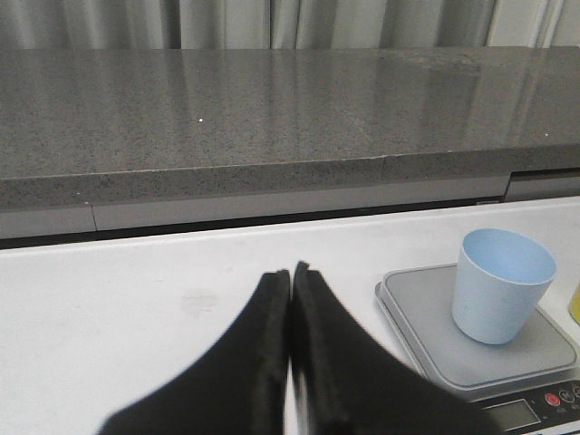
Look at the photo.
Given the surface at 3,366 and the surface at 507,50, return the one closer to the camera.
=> The surface at 3,366.
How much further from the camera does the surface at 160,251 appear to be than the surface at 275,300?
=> 44.5 centimetres.
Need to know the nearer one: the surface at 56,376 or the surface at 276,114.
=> The surface at 56,376.
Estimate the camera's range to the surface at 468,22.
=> 120.0 centimetres.
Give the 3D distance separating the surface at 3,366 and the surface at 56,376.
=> 5.2 centimetres.
